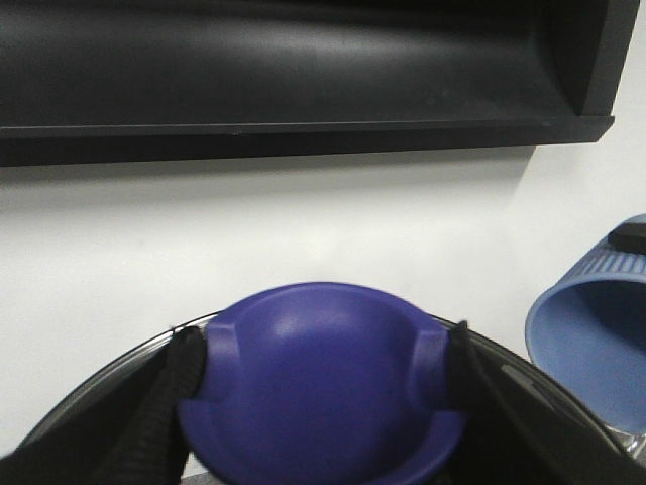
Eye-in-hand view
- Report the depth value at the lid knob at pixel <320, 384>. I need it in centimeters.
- It's roughly 11.4 centimeters from the lens.
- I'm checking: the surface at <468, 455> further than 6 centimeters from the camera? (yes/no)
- yes
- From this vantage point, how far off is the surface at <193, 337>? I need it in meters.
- Somewhere near 0.104 meters.
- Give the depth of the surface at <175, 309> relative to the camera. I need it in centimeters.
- Approximately 40.2 centimeters.
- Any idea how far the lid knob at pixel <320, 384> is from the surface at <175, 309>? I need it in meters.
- I'd say 0.313 meters.
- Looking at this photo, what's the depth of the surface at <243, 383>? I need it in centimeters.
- 11.0 centimeters or so.
